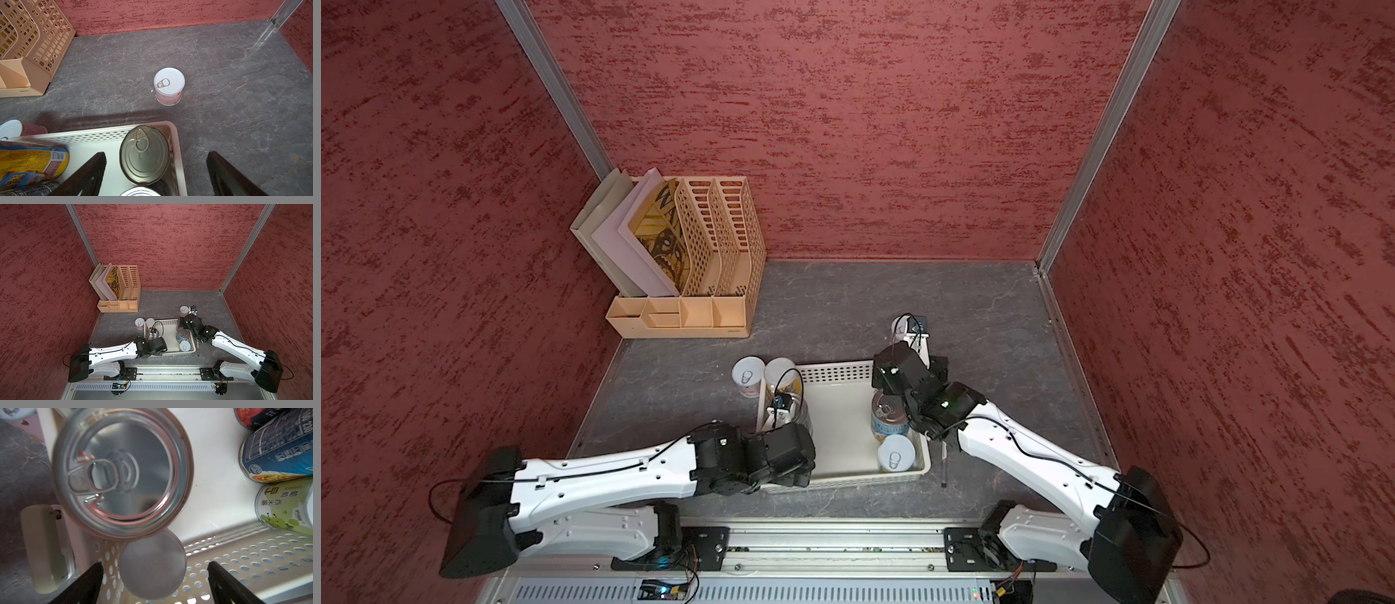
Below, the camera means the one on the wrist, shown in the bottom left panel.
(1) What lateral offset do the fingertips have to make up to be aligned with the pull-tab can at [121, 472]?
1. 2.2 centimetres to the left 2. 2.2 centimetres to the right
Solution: 1. 2.2 centimetres to the left
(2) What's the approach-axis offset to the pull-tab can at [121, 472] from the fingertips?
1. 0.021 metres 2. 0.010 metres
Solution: 2. 0.010 metres
